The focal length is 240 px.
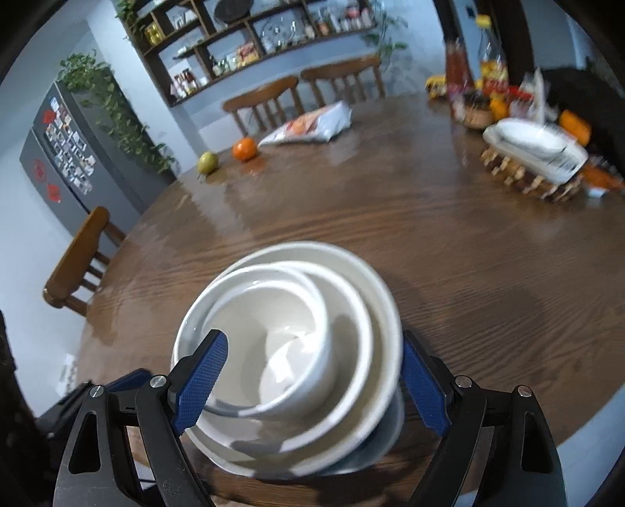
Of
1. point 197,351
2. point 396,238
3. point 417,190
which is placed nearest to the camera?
point 197,351

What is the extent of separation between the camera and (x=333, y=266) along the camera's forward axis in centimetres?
13.9

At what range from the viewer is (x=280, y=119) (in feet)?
3.729

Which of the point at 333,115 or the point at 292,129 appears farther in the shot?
the point at 292,129

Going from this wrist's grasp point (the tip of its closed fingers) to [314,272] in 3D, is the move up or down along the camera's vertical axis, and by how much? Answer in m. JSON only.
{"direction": "up", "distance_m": 0.033}

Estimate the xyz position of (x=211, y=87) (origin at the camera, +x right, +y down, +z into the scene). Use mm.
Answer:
(-595, -1083, 1063)

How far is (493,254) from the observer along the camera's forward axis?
0.564 ft

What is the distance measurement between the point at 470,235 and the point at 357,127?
0.371 m

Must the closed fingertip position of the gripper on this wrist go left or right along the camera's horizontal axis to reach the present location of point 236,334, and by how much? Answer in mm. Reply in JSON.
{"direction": "left", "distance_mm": 47}

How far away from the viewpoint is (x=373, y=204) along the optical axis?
26.6 cm

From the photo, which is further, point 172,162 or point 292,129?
point 172,162

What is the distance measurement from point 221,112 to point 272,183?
4.137ft

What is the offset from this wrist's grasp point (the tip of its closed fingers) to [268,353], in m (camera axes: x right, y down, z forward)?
(-0.027, 0.016, 0.009)

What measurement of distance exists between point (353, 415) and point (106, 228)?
901 mm

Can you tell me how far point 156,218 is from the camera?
528mm

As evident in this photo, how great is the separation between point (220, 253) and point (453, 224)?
28.2cm

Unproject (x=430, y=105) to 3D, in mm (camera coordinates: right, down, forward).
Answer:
(298, -401, 443)

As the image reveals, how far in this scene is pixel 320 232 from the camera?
0.265 metres

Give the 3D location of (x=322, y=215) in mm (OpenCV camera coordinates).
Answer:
(15, -62, 284)

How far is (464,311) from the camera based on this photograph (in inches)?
6.09

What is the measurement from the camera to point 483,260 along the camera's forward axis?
0.567 feet

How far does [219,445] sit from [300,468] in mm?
44

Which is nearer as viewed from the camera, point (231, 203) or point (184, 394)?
point (184, 394)

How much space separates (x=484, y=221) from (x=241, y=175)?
448 mm

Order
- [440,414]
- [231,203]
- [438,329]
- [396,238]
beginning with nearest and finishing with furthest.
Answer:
[440,414]
[438,329]
[396,238]
[231,203]

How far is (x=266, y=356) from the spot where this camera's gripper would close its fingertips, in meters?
0.034

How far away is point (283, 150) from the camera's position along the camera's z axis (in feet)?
1.586
